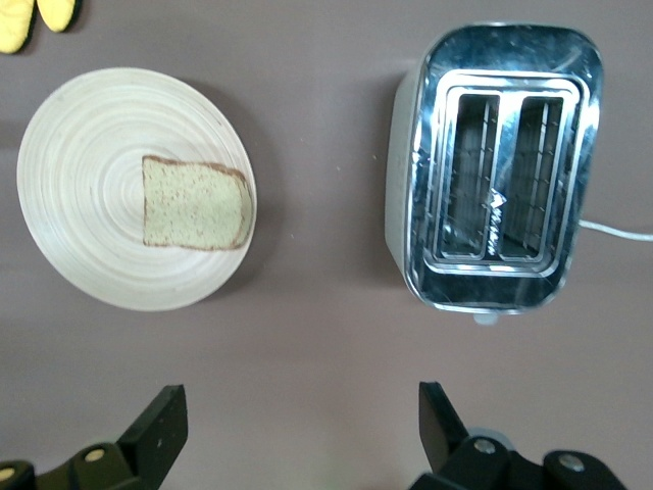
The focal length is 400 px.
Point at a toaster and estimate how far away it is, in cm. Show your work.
Position in the image: (495, 112)
Opposite edges: (473, 312), (505, 23)
Size in pixels = √((505 - 473)² + (312 - 23)²) = 291 px
Real size ≈ 24.3 cm
Distance = focal length · real size / size in pixels = 400 · 24.3 / 291 = 33.4 cm
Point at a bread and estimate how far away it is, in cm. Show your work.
Position in the image: (198, 203)
Opposite edges: (192, 248), (199, 163)
Size in pixels = √((199 - 192)² + (248 - 163)²) = 85 px
Real size ≈ 10.8 cm
Distance = focal length · real size / size in pixels = 400 · 10.8 / 85 = 50.8 cm
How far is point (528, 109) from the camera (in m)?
0.355
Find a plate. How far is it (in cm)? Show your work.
Position in the image: (87, 140)
Opposite edges: (136, 68), (136, 309)
Size in pixels = 309 - 68 = 241 px
Real size ≈ 30.3 cm
Distance = focal length · real size / size in pixels = 400 · 30.3 / 241 = 50.3 cm
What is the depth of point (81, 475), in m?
0.096
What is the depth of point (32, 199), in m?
0.504
